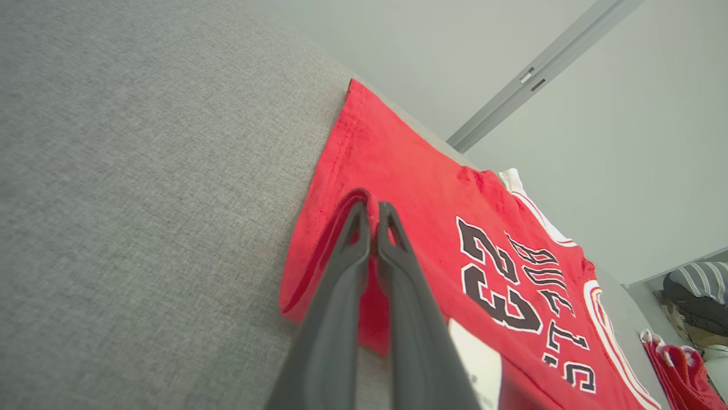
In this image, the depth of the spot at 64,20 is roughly fifteen centimetres.
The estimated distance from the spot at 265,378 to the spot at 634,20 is seventy-nine centimetres.
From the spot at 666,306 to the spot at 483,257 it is three hundred three centimetres.
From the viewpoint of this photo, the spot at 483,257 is twenty-four centimetres away.
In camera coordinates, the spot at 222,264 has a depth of thirteen centimetres.
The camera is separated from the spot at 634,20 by fifty centimetres.
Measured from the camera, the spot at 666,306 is two hundred seven centimetres away.
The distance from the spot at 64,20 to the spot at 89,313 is seventeen centimetres.
